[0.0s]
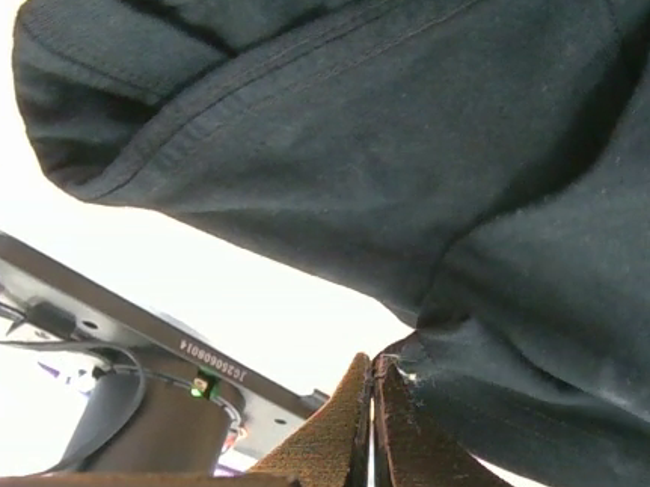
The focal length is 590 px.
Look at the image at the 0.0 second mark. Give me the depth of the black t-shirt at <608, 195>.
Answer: 13.2 cm
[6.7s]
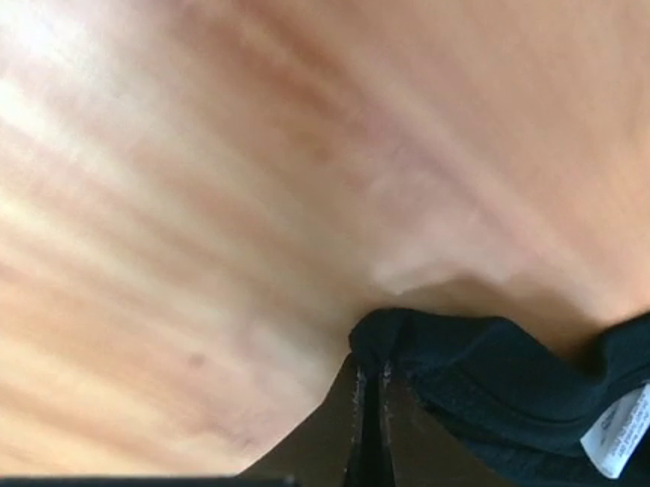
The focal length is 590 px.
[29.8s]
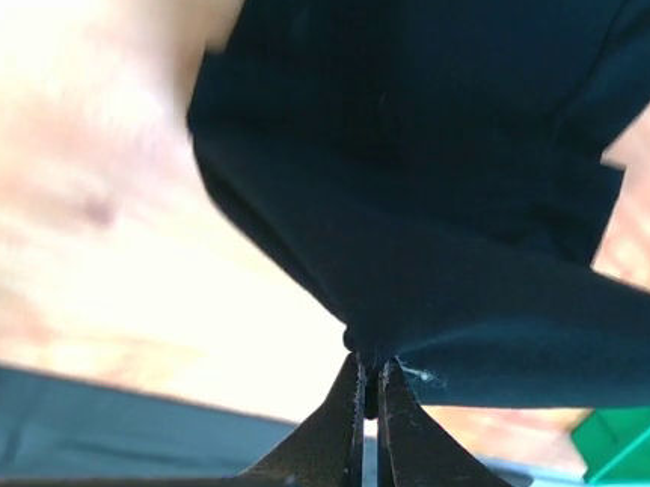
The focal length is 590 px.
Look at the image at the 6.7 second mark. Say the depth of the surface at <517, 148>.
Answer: 12.1 cm
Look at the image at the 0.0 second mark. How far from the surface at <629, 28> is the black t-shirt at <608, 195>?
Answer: 3.9 cm
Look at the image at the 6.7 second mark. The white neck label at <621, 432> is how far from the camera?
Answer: 16.4 cm
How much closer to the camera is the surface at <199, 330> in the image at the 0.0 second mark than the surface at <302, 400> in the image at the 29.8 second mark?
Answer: 20.4 cm
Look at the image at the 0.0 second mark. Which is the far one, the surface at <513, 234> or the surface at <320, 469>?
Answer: the surface at <513, 234>
